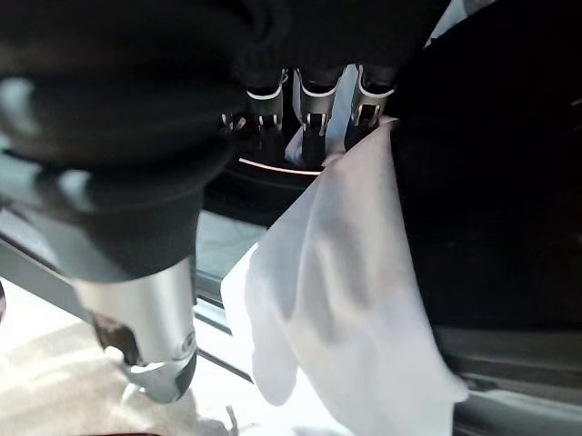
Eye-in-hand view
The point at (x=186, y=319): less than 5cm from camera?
No.
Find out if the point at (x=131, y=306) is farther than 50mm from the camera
Yes.
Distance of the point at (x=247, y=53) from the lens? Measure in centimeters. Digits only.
6.7
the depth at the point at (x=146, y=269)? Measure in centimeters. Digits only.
7.1
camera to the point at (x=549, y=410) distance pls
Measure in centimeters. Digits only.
13.1
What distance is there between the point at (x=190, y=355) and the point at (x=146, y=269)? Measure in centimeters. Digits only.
4.6
